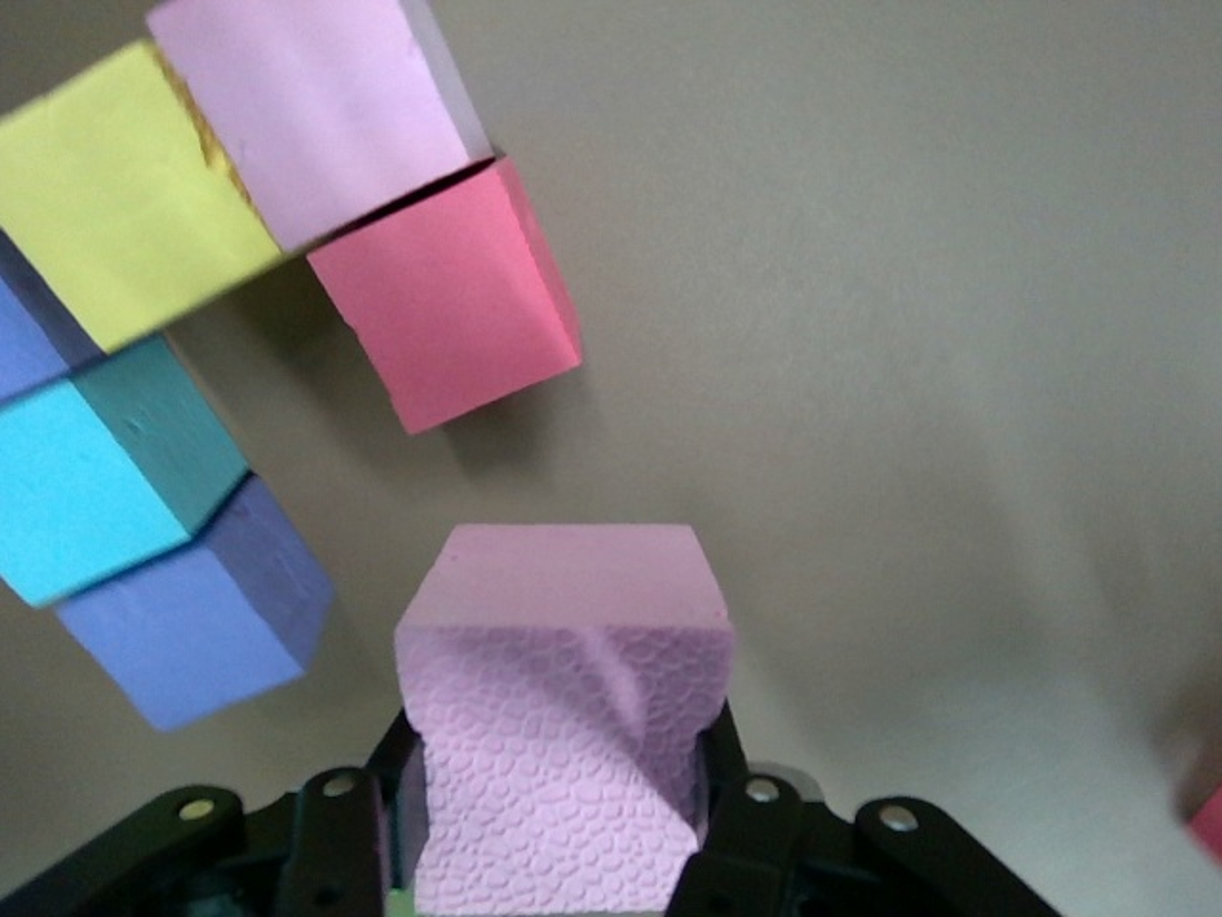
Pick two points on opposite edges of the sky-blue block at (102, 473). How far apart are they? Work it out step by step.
Real span: about 6.1 cm
Opposite edges: (61, 380), (143, 563)
Span in the image = sqrt((143 - 61)^2 + (563 - 380)^2) = 201 px
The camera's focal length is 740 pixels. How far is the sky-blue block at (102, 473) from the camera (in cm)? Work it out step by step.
Depth = focal length * real span / span in the image = 740 * 6.1 / 201 = 22.5 cm
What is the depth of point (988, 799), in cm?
39.1
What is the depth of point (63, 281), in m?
0.202
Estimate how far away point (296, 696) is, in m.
0.338
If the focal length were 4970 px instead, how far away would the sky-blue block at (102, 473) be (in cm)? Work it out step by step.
Depth = focal length * real span / span in the image = 4970 * 6.1 / 201 = 150.8 cm
